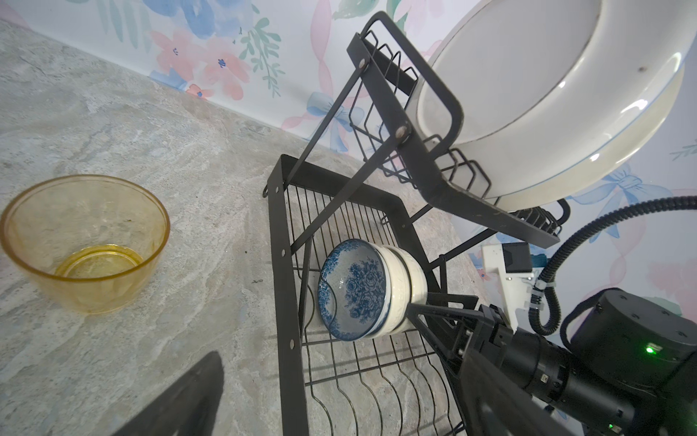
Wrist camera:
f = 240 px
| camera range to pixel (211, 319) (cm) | 26.1 |
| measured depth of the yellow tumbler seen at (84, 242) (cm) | 23.4 |
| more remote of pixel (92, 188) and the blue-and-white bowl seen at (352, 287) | blue-and-white bowl seen at (352, 287) |
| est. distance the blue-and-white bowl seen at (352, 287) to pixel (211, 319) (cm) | 17.0 |
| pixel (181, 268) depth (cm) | 27.1 |
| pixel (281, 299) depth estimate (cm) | 27.5 |
